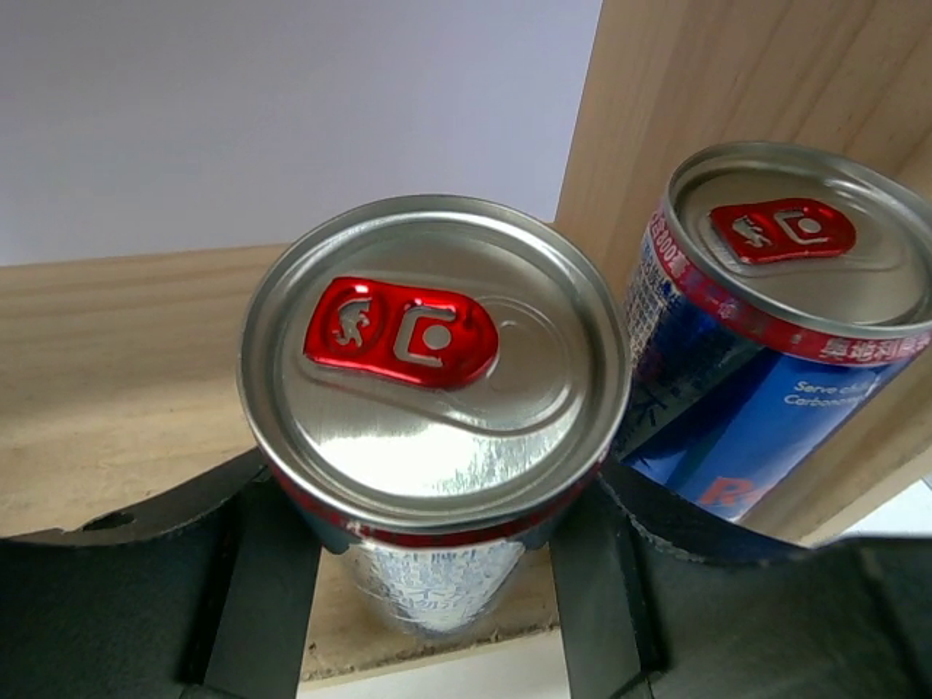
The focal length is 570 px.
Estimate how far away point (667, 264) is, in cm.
9.8
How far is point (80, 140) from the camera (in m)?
0.283
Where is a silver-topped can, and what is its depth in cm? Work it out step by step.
Location: (434, 367)
Edge pixels: (298, 503), (589, 262)
Size in pixels = sqrt((589 - 298)^2 + (503 - 262)^2) = 378 px
True size ≈ 5.8 cm
Depth = focal length * true size / size in pixels = 570 * 5.8 / 378 = 8.7 cm
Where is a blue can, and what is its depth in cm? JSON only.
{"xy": [778, 305], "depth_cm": 8.4}
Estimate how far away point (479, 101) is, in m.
0.311
